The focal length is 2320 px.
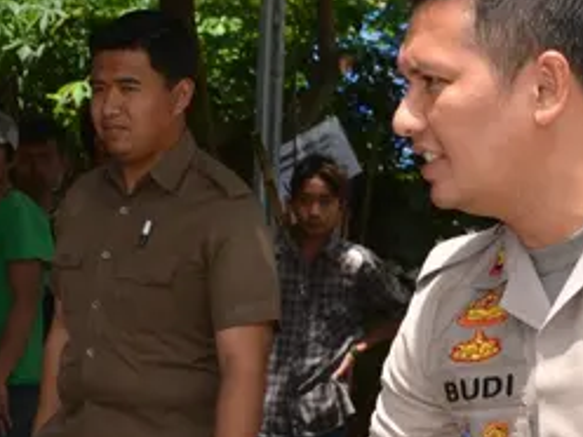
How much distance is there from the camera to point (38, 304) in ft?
27.1

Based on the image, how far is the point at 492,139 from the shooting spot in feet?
10.1

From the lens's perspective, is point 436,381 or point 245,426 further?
point 245,426

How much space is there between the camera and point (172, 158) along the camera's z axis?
555 centimetres

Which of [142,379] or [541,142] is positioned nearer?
[541,142]

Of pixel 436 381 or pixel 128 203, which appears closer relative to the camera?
pixel 436 381

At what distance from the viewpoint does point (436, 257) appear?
11.1 ft

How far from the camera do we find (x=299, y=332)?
863cm

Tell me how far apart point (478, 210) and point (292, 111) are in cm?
667

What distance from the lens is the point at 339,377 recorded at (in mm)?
8704

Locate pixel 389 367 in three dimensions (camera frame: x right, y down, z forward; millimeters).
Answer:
(140, 215, 3362)

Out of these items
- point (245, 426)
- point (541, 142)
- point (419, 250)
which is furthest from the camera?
point (419, 250)

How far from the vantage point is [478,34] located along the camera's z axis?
121 inches

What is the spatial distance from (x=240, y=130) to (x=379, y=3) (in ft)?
5.73

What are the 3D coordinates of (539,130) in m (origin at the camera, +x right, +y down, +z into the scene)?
(0.33, -0.12, 3.08)

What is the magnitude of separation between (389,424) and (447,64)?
1.91ft

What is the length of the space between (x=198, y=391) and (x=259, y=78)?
5.14ft

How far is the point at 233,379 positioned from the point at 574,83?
2351mm

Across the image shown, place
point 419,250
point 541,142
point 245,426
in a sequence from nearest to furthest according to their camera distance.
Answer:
point 541,142, point 245,426, point 419,250

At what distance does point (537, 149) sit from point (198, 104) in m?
5.23

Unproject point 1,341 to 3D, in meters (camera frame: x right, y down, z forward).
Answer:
(-1.04, 0.44, 8.27)

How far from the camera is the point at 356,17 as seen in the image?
11655 mm

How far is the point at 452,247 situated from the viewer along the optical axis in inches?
132
